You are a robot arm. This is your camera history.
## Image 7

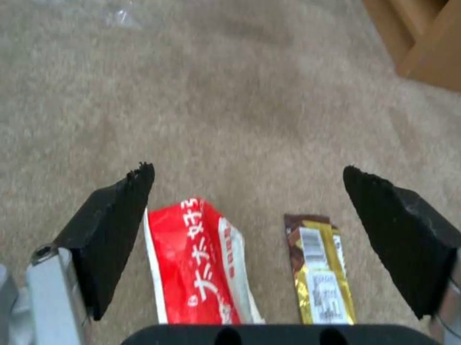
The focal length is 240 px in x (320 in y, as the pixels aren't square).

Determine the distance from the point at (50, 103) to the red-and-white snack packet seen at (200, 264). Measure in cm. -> roughly 22.6 centimetres
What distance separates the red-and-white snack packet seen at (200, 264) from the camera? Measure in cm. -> roughly 21.8 centimetres
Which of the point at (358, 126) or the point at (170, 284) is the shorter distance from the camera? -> the point at (170, 284)
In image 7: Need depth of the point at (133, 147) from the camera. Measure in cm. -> roughly 27.5 centimetres
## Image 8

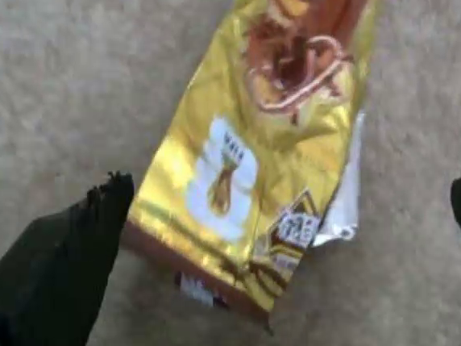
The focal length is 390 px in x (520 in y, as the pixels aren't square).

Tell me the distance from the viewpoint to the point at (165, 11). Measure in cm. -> roughly 17.7 centimetres
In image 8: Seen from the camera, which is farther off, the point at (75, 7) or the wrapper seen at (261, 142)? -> the point at (75, 7)
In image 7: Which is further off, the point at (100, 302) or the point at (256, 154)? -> the point at (256, 154)
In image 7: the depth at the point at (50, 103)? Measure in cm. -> roughly 27.0 centimetres
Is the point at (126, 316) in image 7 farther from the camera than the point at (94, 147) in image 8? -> yes
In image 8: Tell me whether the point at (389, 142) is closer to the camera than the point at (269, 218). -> no
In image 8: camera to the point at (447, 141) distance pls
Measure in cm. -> roughly 17.9 centimetres
